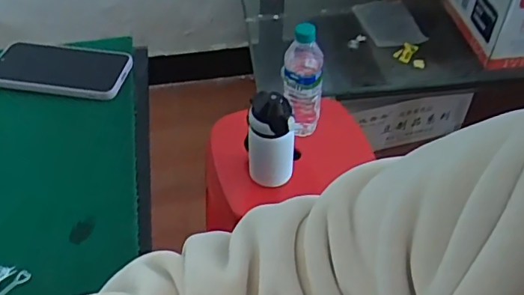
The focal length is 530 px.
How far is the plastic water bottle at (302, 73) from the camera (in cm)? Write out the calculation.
Endpoints: (304, 22), (299, 137)
Real span ~ 19.9 cm
Span in pixels = sqrt((304 - 299)**2 + (137 - 22)**2) = 115 px
Distance = focal length * real span / span in pixels = 530 * 19.9 / 115 = 91.7 cm
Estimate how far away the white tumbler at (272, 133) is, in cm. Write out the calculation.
Endpoints: (269, 91), (269, 187)
Real span ~ 15.8 cm
Span in pixels = 187 - 91 = 96 px
Distance = focal length * real span / span in pixels = 530 * 15.8 / 96 = 87.2 cm
